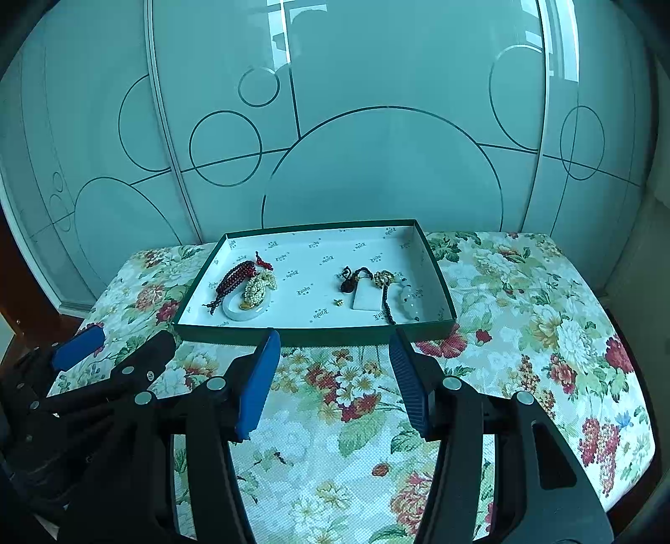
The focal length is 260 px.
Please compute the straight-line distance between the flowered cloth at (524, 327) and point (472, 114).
0.342 meters
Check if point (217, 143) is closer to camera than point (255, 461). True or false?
False
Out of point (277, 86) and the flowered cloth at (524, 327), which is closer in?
The flowered cloth at (524, 327)
